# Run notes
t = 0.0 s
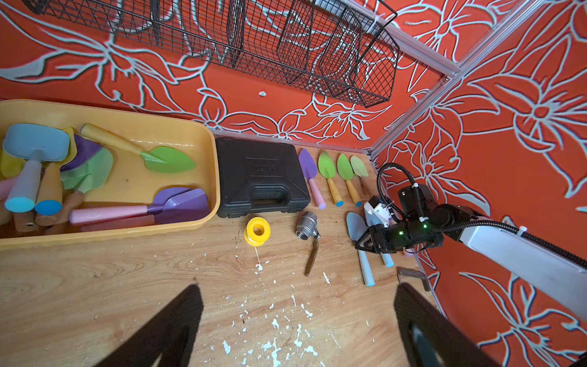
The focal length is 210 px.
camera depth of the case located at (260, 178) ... 19.9 inches
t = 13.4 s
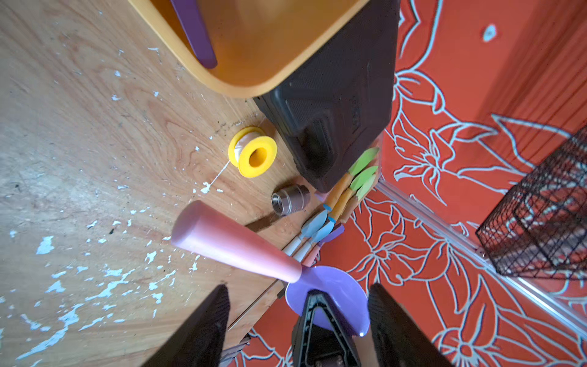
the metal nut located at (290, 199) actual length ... 2.7 inches
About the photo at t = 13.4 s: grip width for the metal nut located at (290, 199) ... 1.7 inches
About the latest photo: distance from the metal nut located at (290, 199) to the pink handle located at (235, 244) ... 8.4 inches
